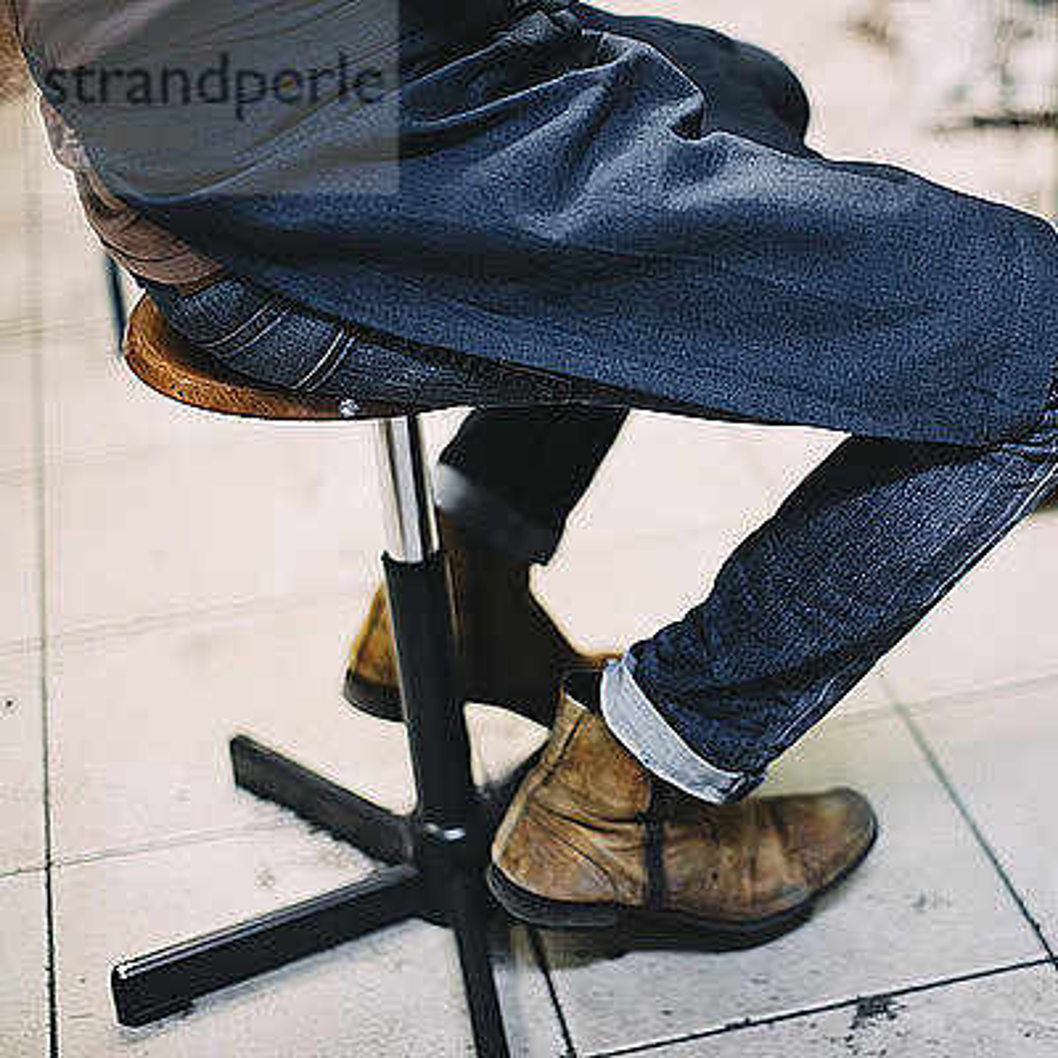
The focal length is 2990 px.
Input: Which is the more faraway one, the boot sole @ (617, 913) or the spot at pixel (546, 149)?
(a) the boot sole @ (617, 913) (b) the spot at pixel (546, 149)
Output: a
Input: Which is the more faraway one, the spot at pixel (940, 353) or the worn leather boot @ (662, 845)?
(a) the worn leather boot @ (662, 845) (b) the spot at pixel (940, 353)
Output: a
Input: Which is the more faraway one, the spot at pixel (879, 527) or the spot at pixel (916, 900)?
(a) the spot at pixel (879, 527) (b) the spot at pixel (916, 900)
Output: b
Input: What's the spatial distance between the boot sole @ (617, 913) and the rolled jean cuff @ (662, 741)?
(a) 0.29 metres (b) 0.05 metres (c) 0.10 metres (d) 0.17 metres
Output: d
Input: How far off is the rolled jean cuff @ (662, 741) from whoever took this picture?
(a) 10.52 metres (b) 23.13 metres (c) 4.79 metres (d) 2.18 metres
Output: d
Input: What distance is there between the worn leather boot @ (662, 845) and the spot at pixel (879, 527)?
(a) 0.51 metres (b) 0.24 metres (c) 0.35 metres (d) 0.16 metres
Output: c
